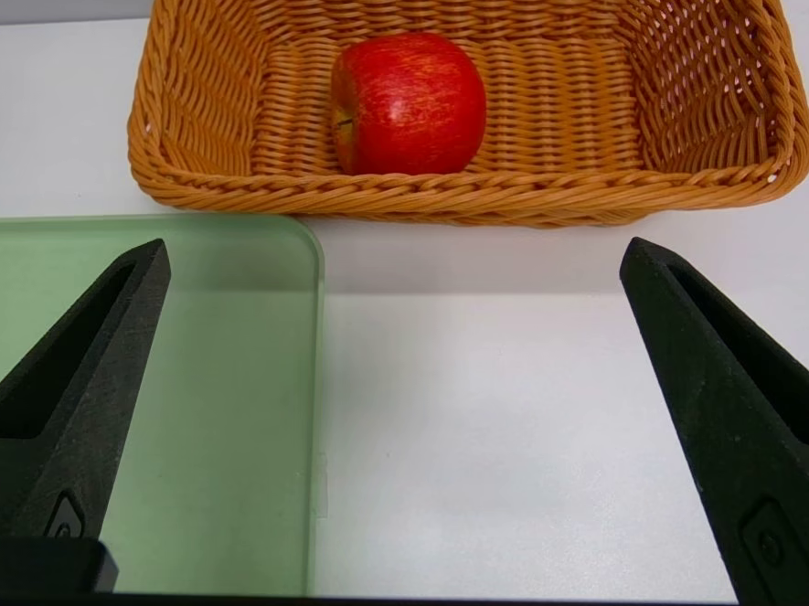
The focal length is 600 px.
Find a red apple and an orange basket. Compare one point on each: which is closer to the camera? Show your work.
Red apple: pixel (408, 100), depth ≈ 26.7 cm
Orange basket: pixel (627, 43), depth ≈ 35.5 cm
Depths: 26.7 < 35.5
Answer: red apple
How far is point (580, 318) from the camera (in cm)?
31.3
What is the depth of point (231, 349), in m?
0.32
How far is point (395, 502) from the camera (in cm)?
28.6
